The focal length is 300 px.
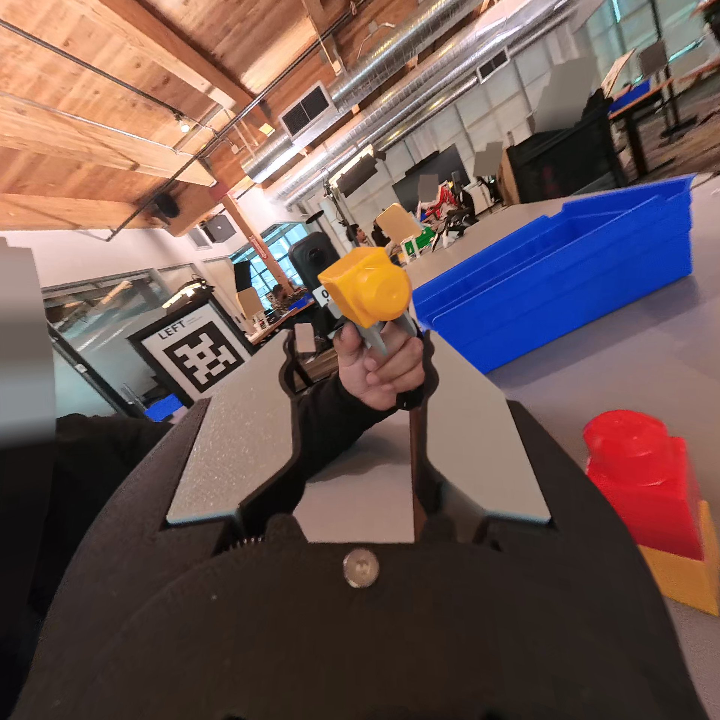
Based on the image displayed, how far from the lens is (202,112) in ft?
12.201

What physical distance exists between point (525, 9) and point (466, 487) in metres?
7.333

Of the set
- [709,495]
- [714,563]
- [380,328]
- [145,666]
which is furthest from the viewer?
[380,328]

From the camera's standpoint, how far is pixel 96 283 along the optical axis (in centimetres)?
387.2

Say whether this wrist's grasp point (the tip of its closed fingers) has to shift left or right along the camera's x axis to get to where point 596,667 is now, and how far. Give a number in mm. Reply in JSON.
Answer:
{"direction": "right", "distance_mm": 32}

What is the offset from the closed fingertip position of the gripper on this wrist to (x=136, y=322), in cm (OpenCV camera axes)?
(-319.1, -52.3, 415.7)

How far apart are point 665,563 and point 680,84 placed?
801.8 centimetres

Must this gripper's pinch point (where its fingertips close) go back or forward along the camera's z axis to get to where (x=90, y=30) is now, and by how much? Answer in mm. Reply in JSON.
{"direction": "forward", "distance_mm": 2191}

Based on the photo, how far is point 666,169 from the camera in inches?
122.36

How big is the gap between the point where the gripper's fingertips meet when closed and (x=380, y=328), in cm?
13.6

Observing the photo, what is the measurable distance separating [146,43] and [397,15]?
309.3cm

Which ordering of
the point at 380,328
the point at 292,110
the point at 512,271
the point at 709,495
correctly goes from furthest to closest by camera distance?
the point at 292,110 > the point at 512,271 > the point at 380,328 > the point at 709,495

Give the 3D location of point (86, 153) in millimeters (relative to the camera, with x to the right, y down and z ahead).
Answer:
(-2670, -2015, 2948)

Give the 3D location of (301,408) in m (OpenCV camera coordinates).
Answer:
(-0.076, 0.063, 0.396)

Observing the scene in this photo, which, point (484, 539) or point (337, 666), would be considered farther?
point (484, 539)

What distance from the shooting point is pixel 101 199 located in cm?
409.4

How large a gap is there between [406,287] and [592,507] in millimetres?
108

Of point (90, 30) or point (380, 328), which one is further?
point (90, 30)

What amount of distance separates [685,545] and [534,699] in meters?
0.138

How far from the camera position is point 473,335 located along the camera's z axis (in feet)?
1.175

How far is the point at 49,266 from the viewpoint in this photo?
3.391 m

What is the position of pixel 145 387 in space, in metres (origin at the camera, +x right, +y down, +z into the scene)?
(-2.791, 0.358, 3.927)

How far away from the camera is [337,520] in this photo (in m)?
0.309

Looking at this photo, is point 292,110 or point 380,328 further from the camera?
point 292,110

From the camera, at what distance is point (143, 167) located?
355.6 centimetres

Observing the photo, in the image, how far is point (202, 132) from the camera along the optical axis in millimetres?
4003

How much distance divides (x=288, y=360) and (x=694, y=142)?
554.9cm
